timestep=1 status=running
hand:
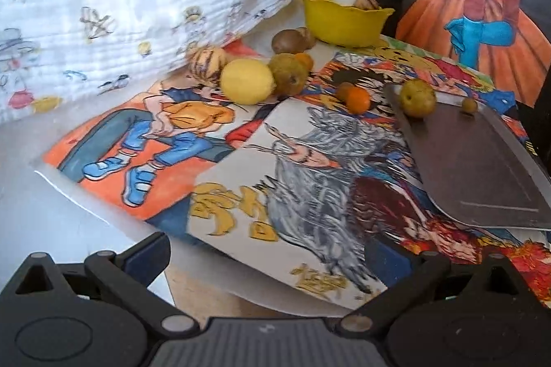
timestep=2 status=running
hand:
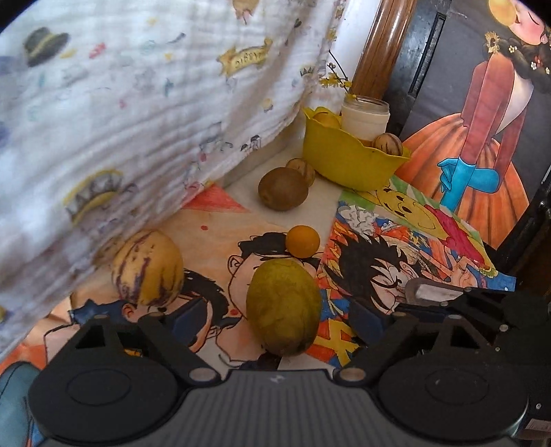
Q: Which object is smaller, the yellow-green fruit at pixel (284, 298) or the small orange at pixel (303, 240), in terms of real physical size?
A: small orange
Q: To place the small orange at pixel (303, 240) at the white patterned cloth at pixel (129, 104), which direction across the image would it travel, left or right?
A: left
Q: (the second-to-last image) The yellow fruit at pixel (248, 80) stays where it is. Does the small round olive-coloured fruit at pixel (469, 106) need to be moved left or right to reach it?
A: left
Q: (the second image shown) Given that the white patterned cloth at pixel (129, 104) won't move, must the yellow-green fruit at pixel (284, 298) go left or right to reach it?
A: left
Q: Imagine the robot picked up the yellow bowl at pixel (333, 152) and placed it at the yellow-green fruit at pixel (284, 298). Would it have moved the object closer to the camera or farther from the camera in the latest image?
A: closer
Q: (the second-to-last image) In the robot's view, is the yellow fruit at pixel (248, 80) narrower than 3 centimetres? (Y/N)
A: N
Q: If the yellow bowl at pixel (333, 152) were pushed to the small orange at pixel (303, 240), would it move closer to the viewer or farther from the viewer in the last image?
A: closer
